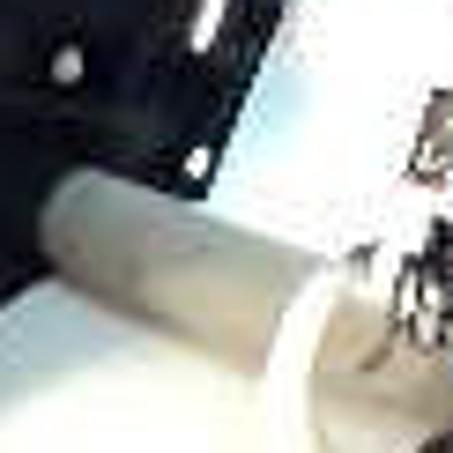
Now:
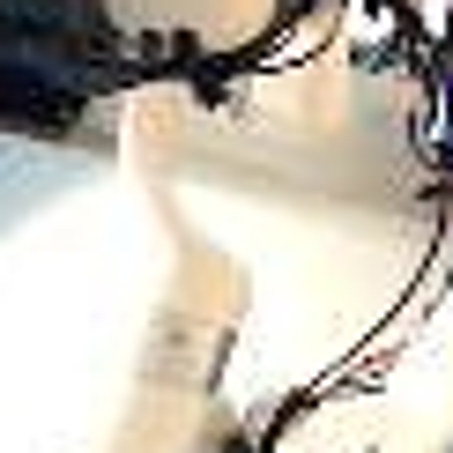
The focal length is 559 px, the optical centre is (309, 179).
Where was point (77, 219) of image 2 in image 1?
[109, 386]
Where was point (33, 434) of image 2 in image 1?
out of view
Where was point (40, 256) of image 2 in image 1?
[68, 417]
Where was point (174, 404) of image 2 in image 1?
out of view
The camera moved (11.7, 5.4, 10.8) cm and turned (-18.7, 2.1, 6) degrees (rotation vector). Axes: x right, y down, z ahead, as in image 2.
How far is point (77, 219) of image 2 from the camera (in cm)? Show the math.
In image 1: (109, 386)
Lens distortion: too large to triangulate
Depth ≈ 253.8 cm
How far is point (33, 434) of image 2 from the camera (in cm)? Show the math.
In image 1: out of view, so can't triangulate
Depth ≈ 166.0 cm
